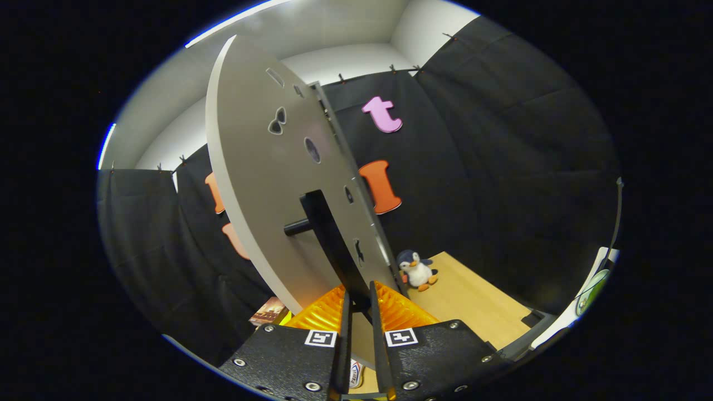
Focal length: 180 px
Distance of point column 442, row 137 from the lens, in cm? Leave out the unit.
86.4
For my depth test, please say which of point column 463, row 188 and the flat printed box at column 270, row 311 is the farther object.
point column 463, row 188
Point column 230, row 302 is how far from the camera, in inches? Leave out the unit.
32.2
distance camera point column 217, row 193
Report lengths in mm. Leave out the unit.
870
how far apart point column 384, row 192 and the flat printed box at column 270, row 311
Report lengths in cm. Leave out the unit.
89.2
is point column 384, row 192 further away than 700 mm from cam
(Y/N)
Y.
